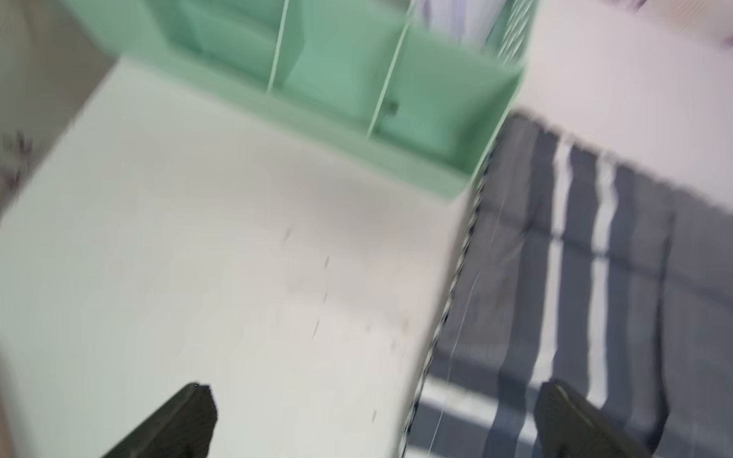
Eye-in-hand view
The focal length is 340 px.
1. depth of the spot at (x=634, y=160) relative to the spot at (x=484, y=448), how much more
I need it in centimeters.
6.5 centimeters.
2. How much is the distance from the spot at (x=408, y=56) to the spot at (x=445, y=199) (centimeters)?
10.9 centimeters.
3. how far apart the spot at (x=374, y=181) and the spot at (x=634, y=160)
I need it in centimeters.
24.4 centimeters.
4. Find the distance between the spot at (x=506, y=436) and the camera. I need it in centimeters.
24.1 centimeters.
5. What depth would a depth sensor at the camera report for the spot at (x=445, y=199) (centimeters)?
27.9 centimeters.
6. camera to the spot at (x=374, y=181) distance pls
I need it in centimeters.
27.8 centimeters.
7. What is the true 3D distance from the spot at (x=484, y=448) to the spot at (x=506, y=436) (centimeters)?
1.7 centimeters.
